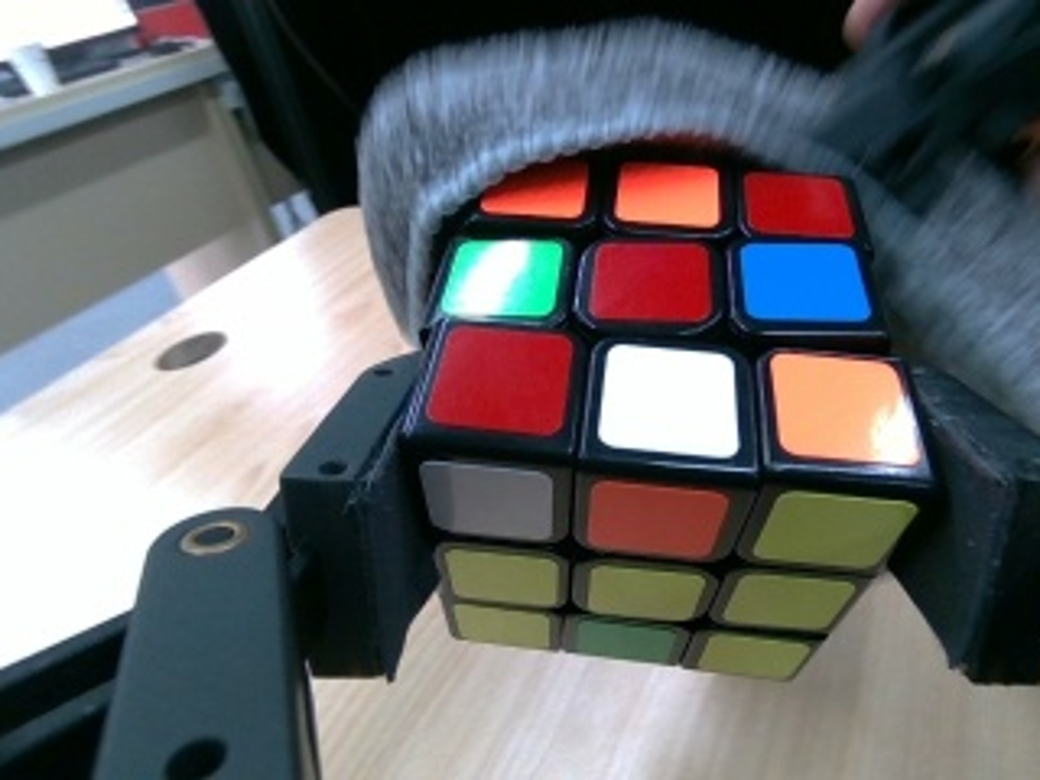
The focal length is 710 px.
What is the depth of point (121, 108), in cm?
148.7
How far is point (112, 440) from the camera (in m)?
0.409
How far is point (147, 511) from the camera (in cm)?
34.6
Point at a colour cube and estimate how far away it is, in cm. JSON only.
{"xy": [667, 459], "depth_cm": 8.0}
